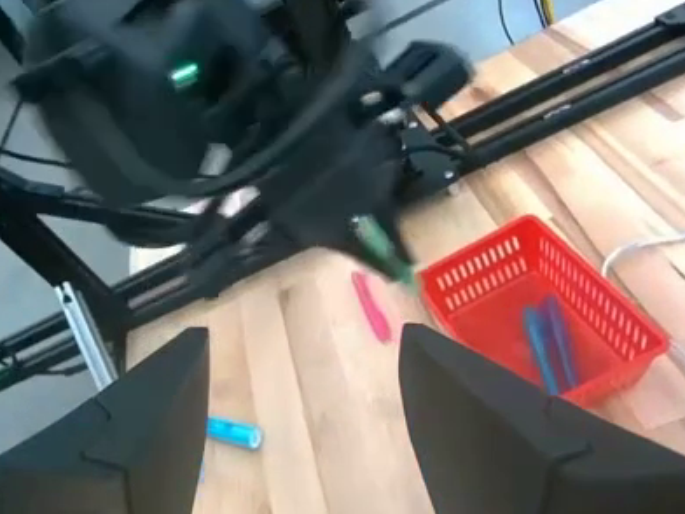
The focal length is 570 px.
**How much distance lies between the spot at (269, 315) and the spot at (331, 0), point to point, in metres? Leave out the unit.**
0.314

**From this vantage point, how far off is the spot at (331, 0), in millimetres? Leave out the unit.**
495

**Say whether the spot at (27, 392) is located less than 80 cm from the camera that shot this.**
no

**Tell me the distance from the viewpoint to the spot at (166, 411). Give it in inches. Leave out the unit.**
2.7

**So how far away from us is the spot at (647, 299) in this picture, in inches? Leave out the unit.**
18.8

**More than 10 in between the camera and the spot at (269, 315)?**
yes

